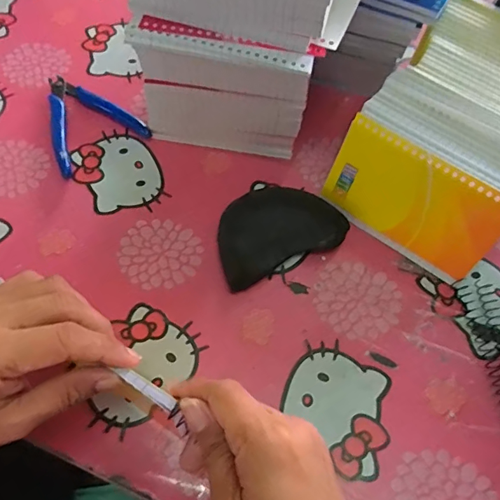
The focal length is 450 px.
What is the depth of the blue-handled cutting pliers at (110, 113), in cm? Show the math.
Opposite edges: (50, 130), (151, 130)
Actual size across the view ≈ 9.4 cm
Size in pixels = 151 - 50 = 101 px
Depth = focal length * actual size / size in pixels = 450 * 9.4 / 101 = 41.9 cm
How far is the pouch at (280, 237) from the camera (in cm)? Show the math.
Opposite edges: (224, 277), (347, 219)
Actual size across the view ≈ 11.0 cm
Size in pixels = sqrt((347 - 224)^2 + (277 - 219)^2) = 136 px
Depth = focal length * actual size / size in pixels = 450 * 11.0 / 136 = 36.4 cm
